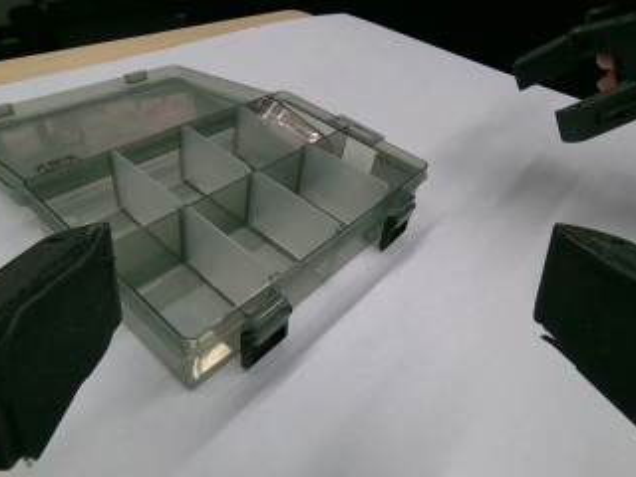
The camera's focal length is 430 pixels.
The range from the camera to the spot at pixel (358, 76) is 49.1 centimeters.
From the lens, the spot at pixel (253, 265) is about 19.3 centimeters away.
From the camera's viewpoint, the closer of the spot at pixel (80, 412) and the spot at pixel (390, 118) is the spot at pixel (80, 412).
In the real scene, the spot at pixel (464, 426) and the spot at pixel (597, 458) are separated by 6.0 centimeters, point to point.
